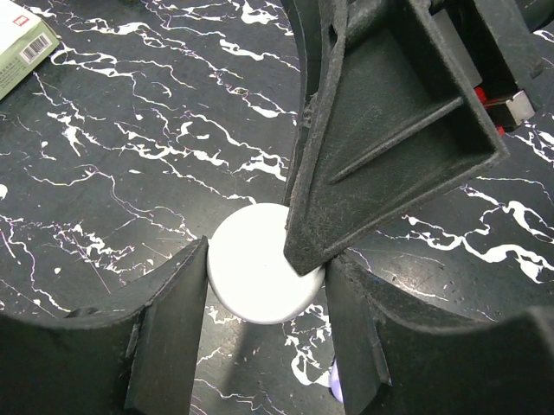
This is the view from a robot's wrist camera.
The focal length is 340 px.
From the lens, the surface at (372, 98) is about 115 millimeters away.
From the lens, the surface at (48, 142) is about 315 millimeters away.
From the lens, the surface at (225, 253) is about 133 millimeters away.
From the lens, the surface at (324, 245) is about 125 millimeters away.
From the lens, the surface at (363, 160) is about 116 millimeters away.
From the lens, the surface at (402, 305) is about 82 millimeters away.
